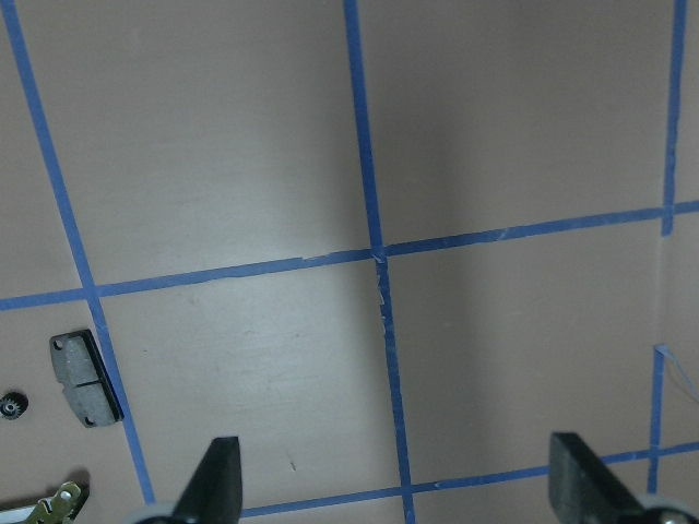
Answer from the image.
Looking at point x=655, y=22 and point x=635, y=325, what sits nearer the lens is point x=655, y=22.
Point x=240, y=389 lies at roughly 17.6 in from the camera.
The vector from point x=75, y=463 to point x=635, y=325 has a length of 20.4 in.
